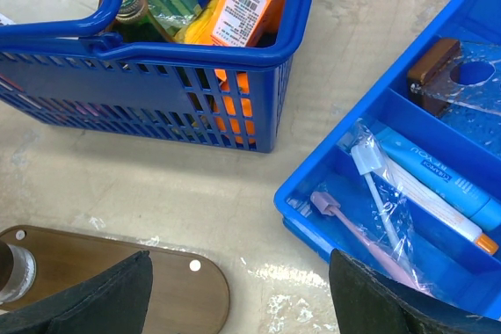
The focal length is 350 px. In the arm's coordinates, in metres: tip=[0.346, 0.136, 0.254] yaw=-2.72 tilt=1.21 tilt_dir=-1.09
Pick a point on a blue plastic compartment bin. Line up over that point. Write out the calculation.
Blue plastic compartment bin: pixel (306, 198)
Going straight down, the gripper lands at: (278, 303)
Gap right in the image ≈ 0.036 m
Gap up in the image ≈ 0.110 m
Image right, in the arm's axes = (cos(yaw), sin(yaw)) = (cos(-2.72), sin(-2.72)) = (-0.912, -0.409)
Image up, in the arm's axes = (-sin(yaw), cos(yaw)) = (0.409, -0.912)
Move = gap right × image right + gap up × image up = 0.036 × (-0.912, -0.409) + 0.110 × (0.409, -0.912) = (0.012, -0.115) m
Target = tip + move = (0.346, 0.136) + (0.012, -0.115) = (0.358, 0.021) m
Length of the move = √(0.012² + (-0.115)²) = 0.116 m
Lined up to begin with (within 0.02 m)? 0.116 ≥ 0.02, so no
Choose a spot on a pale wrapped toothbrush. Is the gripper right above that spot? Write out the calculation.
Pale wrapped toothbrush: pixel (374, 198)
Going straight down, the gripper lands at: (278, 303)
Gap right in the image ≈ 0.098 m
Gap up in the image ≈ 0.090 m
Image right, in the arm's axes = (cos(yaw), sin(yaw)) = (cos(-2.72), sin(-2.72)) = (-0.912, -0.409)
Image up, in the arm's axes = (-sin(yaw), cos(yaw)) = (0.409, -0.912)
Move = gap right × image right + gap up × image up = 0.098 × (-0.912, -0.409) + 0.090 × (0.409, -0.912) = (-0.053, -0.122) m
Target = tip + move = (0.346, 0.136) + (-0.053, -0.122) = (0.293, 0.014) m
Length of the move = √((-0.053)² + (-0.122)²) = 0.133 m
Lined up (within 0.02 m)? 0.133 ≥ 0.02, so no
